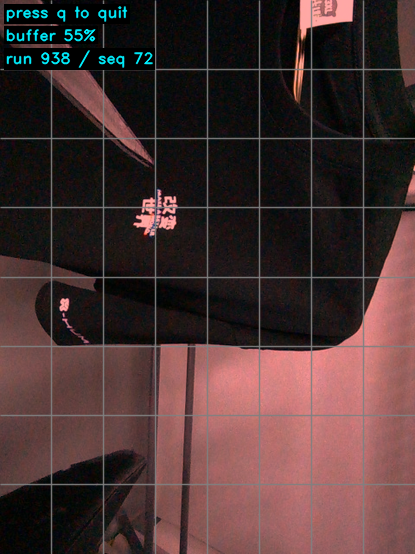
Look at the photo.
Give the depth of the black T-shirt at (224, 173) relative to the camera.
The black T-shirt at (224, 173) sits about 292 mm away.
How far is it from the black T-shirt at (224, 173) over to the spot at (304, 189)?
72 mm
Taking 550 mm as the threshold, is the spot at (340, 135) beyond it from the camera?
no
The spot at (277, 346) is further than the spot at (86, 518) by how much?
Just about 235 mm.
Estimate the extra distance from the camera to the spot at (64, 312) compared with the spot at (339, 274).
Roughly 102 mm.
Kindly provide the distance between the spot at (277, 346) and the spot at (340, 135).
About 178 mm, straight-line.
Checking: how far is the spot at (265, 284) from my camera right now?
The spot at (265, 284) sits about 290 mm away.
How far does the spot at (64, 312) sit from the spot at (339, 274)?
I'd say 277 mm.
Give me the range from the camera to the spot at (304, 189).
It's about 254 mm away.
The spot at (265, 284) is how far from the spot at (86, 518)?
approx 233 mm
